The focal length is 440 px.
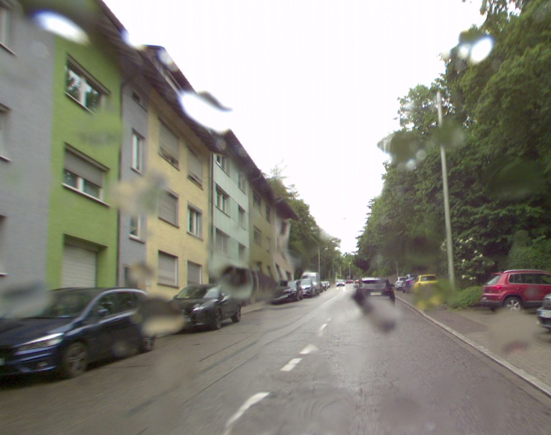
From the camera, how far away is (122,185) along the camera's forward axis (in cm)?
1795

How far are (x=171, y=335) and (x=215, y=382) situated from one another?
8.71m

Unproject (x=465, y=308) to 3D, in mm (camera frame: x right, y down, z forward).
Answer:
(8030, 3771, 17278)

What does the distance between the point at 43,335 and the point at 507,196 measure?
691 inches

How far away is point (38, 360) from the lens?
845 cm

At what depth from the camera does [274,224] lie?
4344 cm

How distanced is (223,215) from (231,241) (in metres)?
1.94

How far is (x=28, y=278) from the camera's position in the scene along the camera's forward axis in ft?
42.6

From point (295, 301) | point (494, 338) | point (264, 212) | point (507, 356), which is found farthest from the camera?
point (264, 212)

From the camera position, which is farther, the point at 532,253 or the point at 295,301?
the point at 295,301

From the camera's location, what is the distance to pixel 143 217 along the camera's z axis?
1926 centimetres

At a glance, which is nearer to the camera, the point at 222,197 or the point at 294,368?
the point at 294,368

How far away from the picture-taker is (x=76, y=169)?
15817 millimetres

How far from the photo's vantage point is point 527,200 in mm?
19610

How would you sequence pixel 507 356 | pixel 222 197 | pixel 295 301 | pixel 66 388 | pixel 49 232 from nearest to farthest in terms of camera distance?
pixel 507 356, pixel 66 388, pixel 49 232, pixel 222 197, pixel 295 301

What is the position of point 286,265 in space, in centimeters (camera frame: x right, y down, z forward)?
(151, 509, 4834)

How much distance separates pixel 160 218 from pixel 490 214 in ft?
47.0

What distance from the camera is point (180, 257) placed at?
2217 centimetres

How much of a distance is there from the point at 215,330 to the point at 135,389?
900 centimetres

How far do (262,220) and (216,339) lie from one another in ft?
85.2

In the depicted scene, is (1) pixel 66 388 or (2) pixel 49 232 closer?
(1) pixel 66 388

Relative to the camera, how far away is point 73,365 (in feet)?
28.9

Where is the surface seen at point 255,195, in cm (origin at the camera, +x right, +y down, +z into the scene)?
(-120, -163, 3793)
